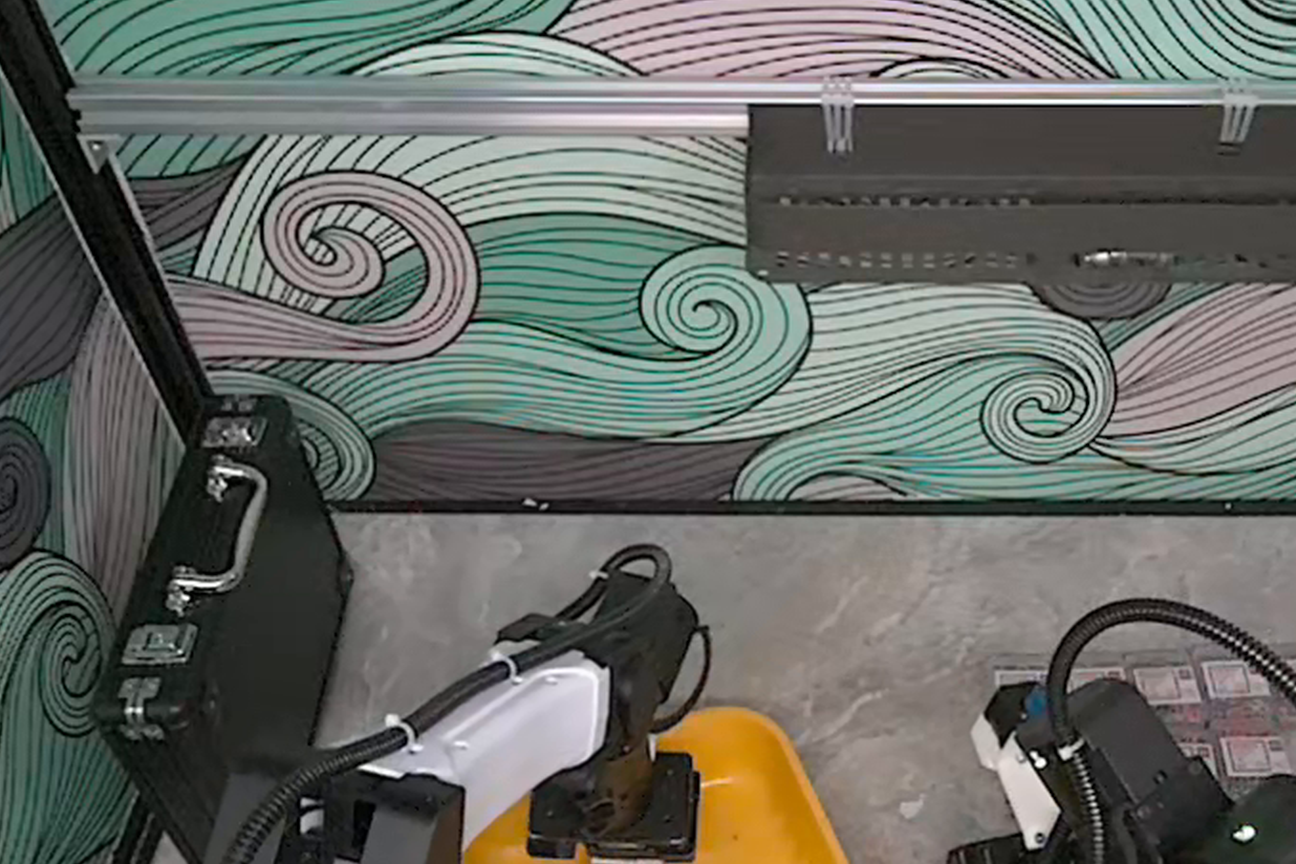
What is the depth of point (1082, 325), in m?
1.148
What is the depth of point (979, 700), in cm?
110.2
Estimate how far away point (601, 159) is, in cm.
102.6
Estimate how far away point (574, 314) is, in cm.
113.6
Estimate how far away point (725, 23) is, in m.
0.960
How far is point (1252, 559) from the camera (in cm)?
120.8
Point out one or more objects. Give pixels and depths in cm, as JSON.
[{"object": "black briefcase with metal handle", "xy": [213, 702], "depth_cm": 86.8}]
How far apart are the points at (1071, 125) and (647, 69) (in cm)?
29.8
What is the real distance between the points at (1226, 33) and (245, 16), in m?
0.670
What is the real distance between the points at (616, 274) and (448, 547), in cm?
29.0
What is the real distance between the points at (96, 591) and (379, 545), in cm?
23.1
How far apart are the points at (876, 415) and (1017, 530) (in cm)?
16.1
